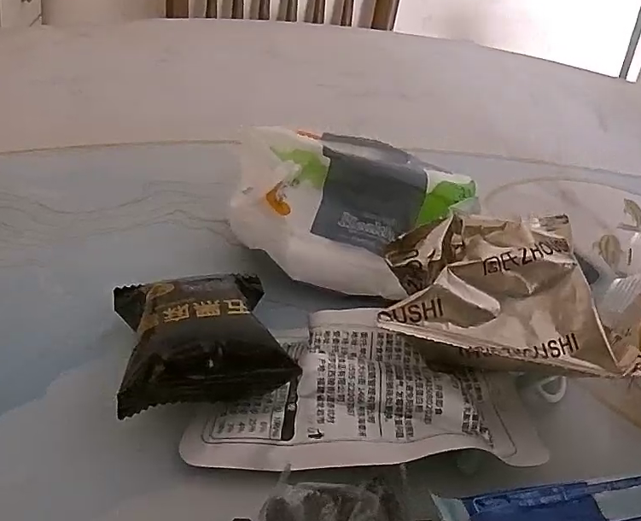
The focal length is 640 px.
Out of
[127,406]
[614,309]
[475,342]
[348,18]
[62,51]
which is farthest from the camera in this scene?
[348,18]

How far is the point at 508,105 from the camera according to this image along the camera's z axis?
0.52m

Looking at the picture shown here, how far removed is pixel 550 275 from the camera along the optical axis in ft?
0.68

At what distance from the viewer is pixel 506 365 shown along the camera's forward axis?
20.3 cm

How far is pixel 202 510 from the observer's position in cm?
17.6

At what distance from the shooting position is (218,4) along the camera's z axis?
1.12 meters

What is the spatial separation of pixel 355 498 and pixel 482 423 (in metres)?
0.07

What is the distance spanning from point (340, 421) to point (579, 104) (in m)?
0.49

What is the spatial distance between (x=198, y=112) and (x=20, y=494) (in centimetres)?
29.9

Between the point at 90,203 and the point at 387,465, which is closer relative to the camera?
the point at 387,465

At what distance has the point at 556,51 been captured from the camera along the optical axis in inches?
54.11

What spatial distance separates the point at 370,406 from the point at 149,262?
129 mm

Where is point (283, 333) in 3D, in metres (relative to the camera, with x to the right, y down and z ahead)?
(-0.014, 0.028, 0.243)

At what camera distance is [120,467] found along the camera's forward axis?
185mm

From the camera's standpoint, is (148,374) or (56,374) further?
(56,374)

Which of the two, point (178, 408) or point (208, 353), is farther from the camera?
point (178, 408)

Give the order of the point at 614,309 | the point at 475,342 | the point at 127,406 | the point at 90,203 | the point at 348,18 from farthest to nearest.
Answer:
1. the point at 348,18
2. the point at 90,203
3. the point at 614,309
4. the point at 475,342
5. the point at 127,406

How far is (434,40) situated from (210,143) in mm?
378

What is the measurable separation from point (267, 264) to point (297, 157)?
4.9 cm

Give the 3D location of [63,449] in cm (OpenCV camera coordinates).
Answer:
(-8.4, 5.8, 18.7)

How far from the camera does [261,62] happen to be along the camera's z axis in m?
0.52

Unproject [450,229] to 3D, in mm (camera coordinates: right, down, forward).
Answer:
(47, -12, 229)

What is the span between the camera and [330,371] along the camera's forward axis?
7.85 inches
